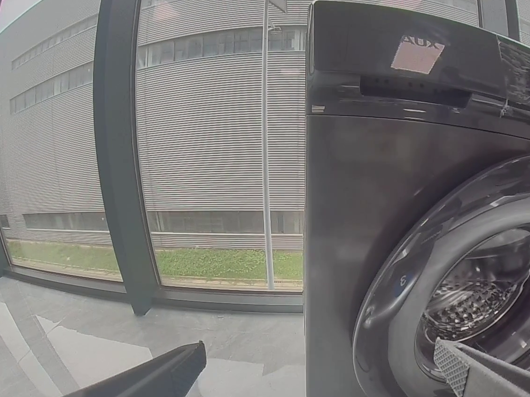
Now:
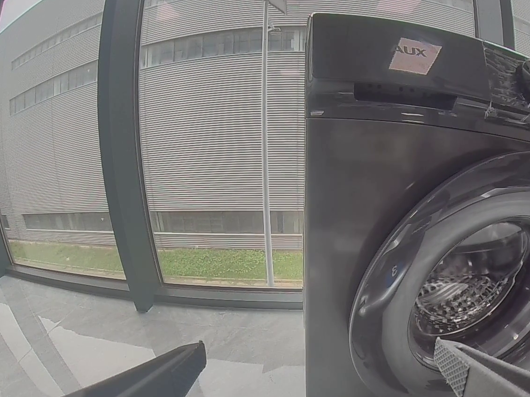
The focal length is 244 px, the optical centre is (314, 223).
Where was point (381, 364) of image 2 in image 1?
[385, 377]
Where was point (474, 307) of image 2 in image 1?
[480, 313]
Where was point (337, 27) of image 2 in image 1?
[341, 16]
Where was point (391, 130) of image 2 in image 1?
[399, 129]
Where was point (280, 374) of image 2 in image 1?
[280, 379]
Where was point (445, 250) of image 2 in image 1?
[455, 259]
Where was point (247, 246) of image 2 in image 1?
[247, 246]
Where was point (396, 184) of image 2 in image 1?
[404, 187]
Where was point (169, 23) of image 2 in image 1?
[168, 23]
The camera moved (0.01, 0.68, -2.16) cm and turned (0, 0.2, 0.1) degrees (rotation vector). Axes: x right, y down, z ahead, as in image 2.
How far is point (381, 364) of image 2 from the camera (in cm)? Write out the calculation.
Match in image 1: (385, 377)
Lens distortion: too large to triangulate
Estimated depth ≈ 31.8 cm
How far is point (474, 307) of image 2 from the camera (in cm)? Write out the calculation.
Match in image 1: (480, 313)
Lens distortion: too large to triangulate
Estimated depth ≈ 43.7 cm
